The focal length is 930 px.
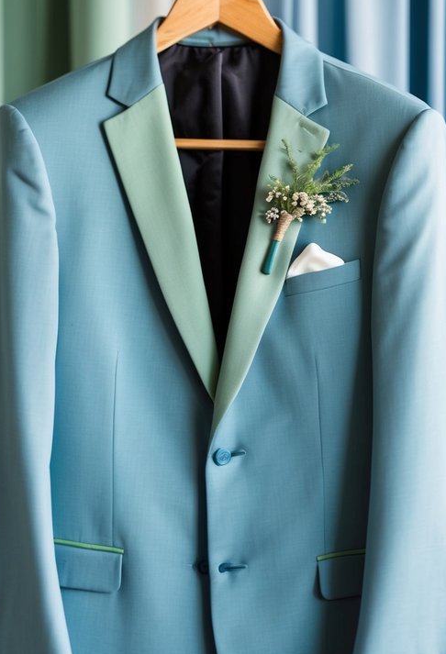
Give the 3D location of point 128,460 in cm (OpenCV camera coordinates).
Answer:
(-13, 19, 131)

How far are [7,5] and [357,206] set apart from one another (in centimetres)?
93

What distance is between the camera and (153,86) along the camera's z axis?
134 centimetres

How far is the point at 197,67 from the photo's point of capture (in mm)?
1456

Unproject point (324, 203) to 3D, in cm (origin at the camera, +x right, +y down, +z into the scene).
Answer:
(14, -17, 131)

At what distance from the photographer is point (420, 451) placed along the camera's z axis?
124cm

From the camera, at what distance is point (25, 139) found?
4.28ft

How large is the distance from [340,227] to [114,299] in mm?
340

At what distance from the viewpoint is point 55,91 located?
136 centimetres

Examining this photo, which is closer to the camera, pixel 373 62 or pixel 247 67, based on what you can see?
pixel 247 67

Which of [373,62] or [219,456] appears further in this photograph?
[373,62]

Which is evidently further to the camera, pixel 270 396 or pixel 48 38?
pixel 48 38

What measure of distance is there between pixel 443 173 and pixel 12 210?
2.00 feet

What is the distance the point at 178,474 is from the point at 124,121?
514 millimetres

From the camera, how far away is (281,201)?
4.29ft

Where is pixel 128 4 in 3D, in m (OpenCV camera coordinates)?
(-0.19, -0.63, 1.80)

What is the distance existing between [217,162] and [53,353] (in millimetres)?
394

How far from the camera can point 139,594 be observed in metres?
1.31

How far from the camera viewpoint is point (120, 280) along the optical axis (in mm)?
1332

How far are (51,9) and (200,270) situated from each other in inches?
32.6

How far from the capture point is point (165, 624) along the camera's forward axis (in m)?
1.31
